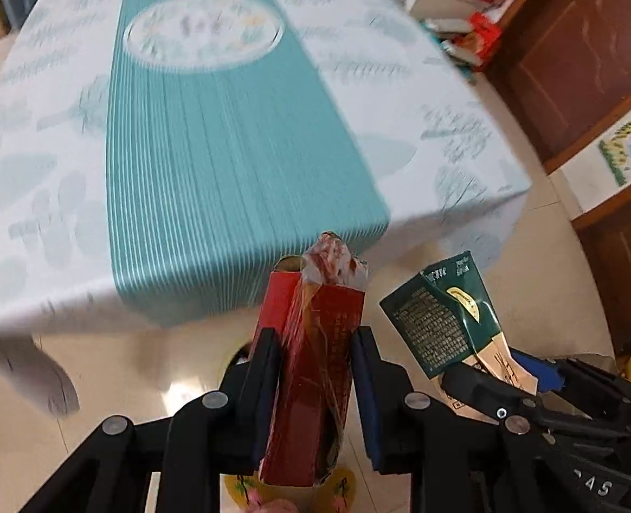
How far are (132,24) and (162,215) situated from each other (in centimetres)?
30.2

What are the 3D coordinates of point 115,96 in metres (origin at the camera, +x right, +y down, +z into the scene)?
(-0.198, -0.158, 0.260)

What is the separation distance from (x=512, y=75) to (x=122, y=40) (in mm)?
2241

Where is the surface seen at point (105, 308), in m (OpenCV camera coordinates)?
(-0.168, 0.042, 0.227)

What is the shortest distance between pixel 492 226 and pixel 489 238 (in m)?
0.025

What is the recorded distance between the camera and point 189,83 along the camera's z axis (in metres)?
0.285

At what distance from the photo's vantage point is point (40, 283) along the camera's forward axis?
18.9 cm

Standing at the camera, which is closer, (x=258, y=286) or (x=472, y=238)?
(x=258, y=286)

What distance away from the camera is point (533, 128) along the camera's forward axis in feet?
5.386

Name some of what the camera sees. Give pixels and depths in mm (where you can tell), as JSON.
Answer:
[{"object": "crumpled red carton", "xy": [316, 365], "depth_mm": 105}, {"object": "milk carton", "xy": [441, 321]}]

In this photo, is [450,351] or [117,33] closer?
[450,351]

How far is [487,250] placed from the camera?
47.5cm

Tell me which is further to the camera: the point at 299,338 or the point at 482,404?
the point at 482,404

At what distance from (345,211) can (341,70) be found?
0.627 feet

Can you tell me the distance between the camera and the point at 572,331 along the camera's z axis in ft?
3.856

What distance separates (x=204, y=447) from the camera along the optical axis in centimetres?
6.0

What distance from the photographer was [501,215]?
41.4 cm

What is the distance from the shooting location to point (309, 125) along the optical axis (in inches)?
11.71
